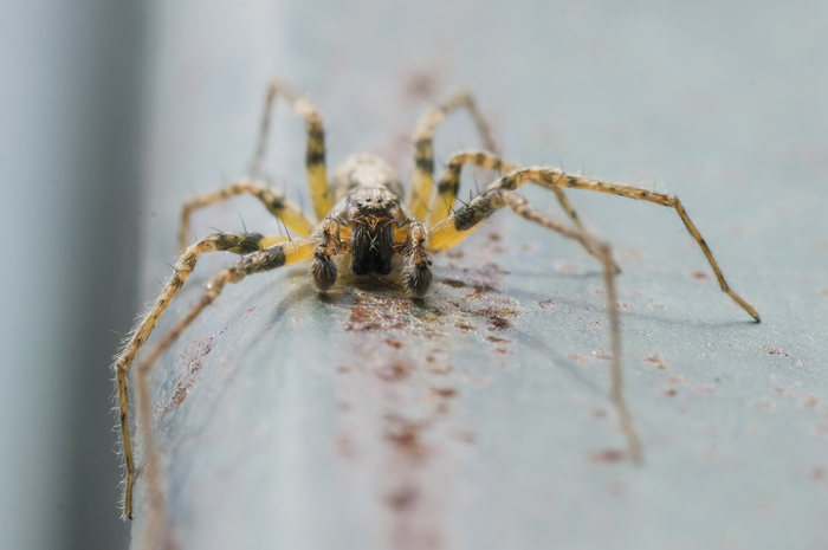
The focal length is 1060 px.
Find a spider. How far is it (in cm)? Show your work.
Pixel: (374, 240)
Opposite edges: (133, 330), (677, 198)
Span in pixels = √((677 − 133)² + (330 − 198)²) = 560 px
Actual span ≈ 2.2 cm
Distance from the camera = focal length × actual span / span in pixels = 1060 × 2.2 / 560 = 4.2 cm
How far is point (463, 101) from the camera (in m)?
0.053
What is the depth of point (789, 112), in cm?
5.5
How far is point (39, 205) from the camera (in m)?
0.047
